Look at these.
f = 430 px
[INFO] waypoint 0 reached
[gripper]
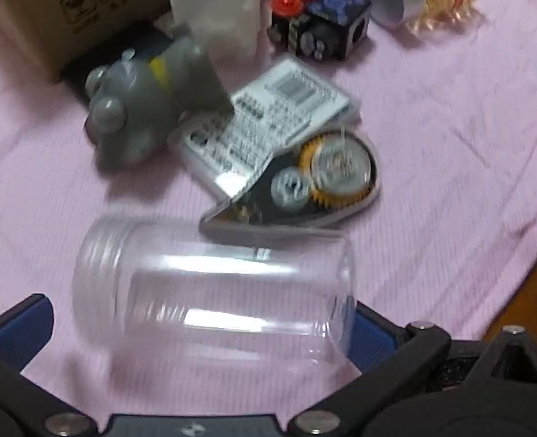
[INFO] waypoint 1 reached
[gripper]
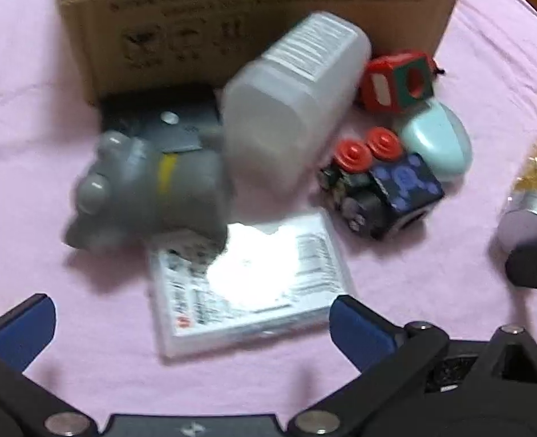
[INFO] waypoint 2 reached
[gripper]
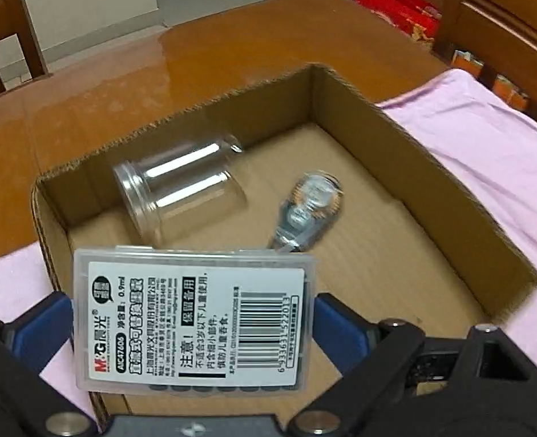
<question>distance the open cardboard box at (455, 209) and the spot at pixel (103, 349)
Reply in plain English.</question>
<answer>The open cardboard box at (455, 209) and the spot at pixel (103, 349) sit about 0.237 meters from each other.</answer>
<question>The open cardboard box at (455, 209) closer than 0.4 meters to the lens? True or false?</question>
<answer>true</answer>
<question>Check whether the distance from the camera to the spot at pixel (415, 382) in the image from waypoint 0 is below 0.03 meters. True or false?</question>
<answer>false</answer>
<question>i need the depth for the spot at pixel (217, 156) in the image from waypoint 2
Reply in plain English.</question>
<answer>As far as I can tell, the spot at pixel (217, 156) in the image from waypoint 2 is 0.298 meters from the camera.</answer>
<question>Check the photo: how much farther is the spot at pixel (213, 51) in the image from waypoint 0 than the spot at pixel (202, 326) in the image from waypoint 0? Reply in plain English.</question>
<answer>Along the optical axis, the spot at pixel (213, 51) in the image from waypoint 0 lies beyond the spot at pixel (202, 326) in the image from waypoint 0 by 0.090 meters.</answer>
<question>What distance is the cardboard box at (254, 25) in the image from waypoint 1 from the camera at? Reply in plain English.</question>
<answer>The estimated depth of the cardboard box at (254, 25) in the image from waypoint 1 from the camera is 0.216 meters.</answer>
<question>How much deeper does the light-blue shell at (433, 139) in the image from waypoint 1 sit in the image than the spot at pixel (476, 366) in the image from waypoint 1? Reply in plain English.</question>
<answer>The difference in camera distance, the light-blue shell at (433, 139) in the image from waypoint 1 minus the spot at pixel (476, 366) in the image from waypoint 1, is 0.147 meters.</answer>
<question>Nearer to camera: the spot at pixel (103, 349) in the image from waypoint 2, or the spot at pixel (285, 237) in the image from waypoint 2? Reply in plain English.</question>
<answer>In the comparison between the spot at pixel (103, 349) in the image from waypoint 2 and the spot at pixel (285, 237) in the image from waypoint 2, the closer to the camera is the spot at pixel (103, 349) in the image from waypoint 2.</answer>
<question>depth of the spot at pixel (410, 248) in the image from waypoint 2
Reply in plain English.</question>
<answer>The spot at pixel (410, 248) in the image from waypoint 2 lies at roughly 0.304 meters from the camera.</answer>
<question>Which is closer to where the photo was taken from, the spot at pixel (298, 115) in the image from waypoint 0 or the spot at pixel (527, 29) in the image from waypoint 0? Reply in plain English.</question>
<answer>Comparing how far the spot at pixel (298, 115) in the image from waypoint 0 and the spot at pixel (527, 29) in the image from waypoint 0 are from the camera, the nearer is the spot at pixel (298, 115) in the image from waypoint 0.</answer>
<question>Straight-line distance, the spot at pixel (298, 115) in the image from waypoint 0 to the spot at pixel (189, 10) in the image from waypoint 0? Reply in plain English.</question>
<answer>distance from the spot at pixel (298, 115) in the image from waypoint 0 to the spot at pixel (189, 10) in the image from waypoint 0 is roughly 0.078 meters</answer>
